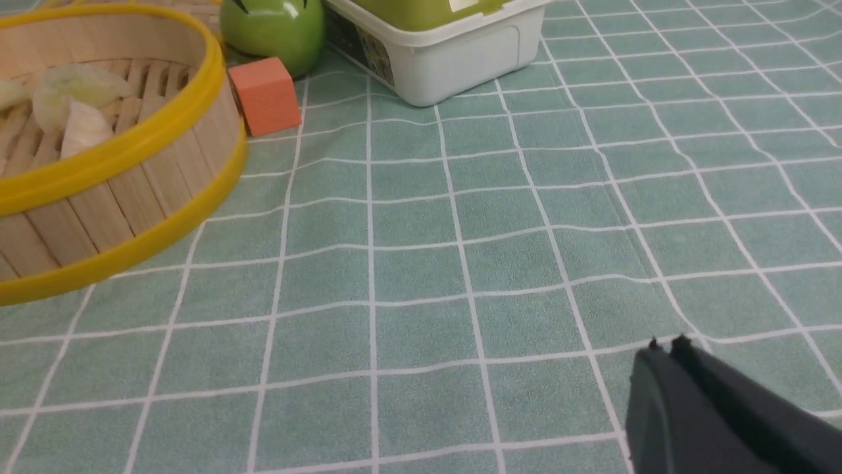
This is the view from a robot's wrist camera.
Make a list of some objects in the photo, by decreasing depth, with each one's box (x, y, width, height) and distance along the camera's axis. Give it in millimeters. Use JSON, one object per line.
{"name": "white plastic container", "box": [324, 0, 229, 107], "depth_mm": 402}
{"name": "orange block", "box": [228, 57, 74, 79], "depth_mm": 392}
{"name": "round wooden basket", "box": [0, 4, 247, 301], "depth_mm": 315}

